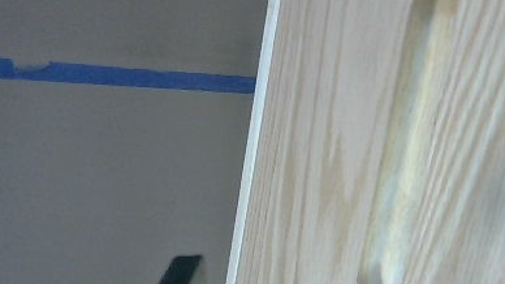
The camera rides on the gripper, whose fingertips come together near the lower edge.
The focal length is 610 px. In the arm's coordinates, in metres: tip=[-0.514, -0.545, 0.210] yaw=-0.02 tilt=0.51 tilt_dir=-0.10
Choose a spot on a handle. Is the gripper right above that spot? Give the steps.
Handle: at (428, 38)
Going straight down, the gripper lands at: (188, 116)
Error right in the image ≈ 0.050 m
Error up in the image ≈ 0.053 m
Image right, in the arm's axes = (cos(yaw), sin(yaw)) = (cos(-0.02), sin(-0.02)) = (1.000, -0.020)
Image up, in the arm's axes = (-sin(yaw), cos(yaw)) = (0.020, 1.000)
Move = error right * image right + error up * image up = 0.050 * (1.000, -0.020) + 0.053 * (0.020, 1.000) = (0.051, 0.052) m
Goal = tip + move = (-0.514, -0.545) + (0.051, 0.052) = (-0.463, -0.493) m
Length of the move = sqrt(0.051^2 + 0.052^2) = 0.073 m
Lined up (within 0.02 m)? 0.073 >= 0.02, so no
